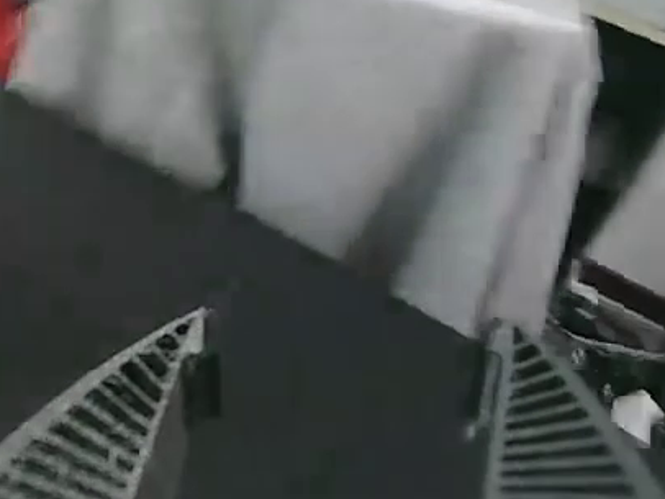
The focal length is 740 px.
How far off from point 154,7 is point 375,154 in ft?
0.75

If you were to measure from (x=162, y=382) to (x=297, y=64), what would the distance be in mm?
524

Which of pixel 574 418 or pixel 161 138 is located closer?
pixel 574 418

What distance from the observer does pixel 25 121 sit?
64.9 centimetres

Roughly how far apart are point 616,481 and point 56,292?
48.2 centimetres

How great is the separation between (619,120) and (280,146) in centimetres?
133.9

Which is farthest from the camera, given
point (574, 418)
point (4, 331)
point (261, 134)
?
point (261, 134)

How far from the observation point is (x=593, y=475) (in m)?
0.10

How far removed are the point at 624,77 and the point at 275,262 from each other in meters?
1.38

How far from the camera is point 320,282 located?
1.973ft

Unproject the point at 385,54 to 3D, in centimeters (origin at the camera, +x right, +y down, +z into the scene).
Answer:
(4.4, -15.9, 60.4)

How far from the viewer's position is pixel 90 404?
4.23 inches

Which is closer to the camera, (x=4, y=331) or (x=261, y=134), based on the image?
(x=4, y=331)

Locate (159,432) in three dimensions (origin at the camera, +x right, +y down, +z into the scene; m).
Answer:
(-0.025, 0.026, 0.107)

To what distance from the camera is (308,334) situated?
1.826 feet

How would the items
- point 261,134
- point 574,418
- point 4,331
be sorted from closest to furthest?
1. point 574,418
2. point 4,331
3. point 261,134

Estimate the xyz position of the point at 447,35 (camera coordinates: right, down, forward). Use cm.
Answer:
(9.4, -17.5, 60.7)

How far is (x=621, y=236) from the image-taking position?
6.203 feet

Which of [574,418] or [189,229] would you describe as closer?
[574,418]

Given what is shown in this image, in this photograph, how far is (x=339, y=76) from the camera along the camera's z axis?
61.2 centimetres

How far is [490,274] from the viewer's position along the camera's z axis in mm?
718

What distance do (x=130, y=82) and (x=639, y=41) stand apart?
1.36 m

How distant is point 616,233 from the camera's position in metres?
1.90
